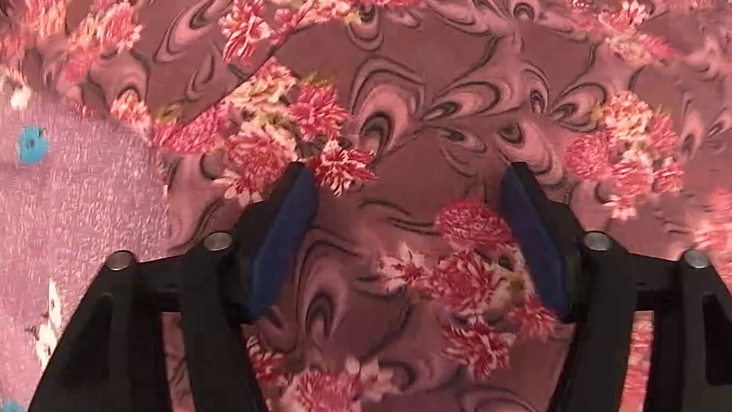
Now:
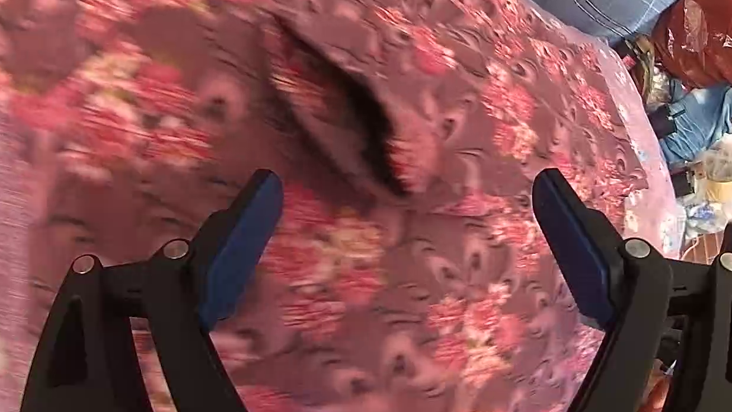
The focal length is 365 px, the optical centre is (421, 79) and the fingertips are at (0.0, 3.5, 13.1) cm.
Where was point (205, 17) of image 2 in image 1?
[360, 27]
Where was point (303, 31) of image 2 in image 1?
[476, 26]
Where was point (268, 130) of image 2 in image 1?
[440, 140]
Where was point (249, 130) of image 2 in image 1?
[422, 143]
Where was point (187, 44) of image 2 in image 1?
[342, 58]
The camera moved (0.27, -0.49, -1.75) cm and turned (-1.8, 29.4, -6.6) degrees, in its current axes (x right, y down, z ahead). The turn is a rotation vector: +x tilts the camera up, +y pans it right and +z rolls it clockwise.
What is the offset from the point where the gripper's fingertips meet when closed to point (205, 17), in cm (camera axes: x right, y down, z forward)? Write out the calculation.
Match in image 1: (360, 27)
Lens distortion: too large to triangulate
Depth ≈ 12.4 cm
Right of the camera ≈ -8.5 cm
Down from the camera ≈ -2.4 cm
Offset = (right, down, depth) - fingertips = (-8.5, -2.4, 12.4) - (0.0, 3.5, 13.1) = (-8.5, -5.9, -0.7) cm
If I closed now, would that point be between the fingertips? no
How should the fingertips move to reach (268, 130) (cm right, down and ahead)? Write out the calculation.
Match in image 1: (440, 140)
Lens distortion: too large to triangulate
Depth ≈ 12.5 cm
Right of the camera ≈ -5.6 cm
Down from the camera ≈ 1.9 cm
Offset = (right, down, depth) - fingertips = (-5.6, 1.9, 12.5) - (0.0, 3.5, 13.1) = (-5.6, -1.6, -0.6) cm
If I closed now, would that point be between the fingertips? no
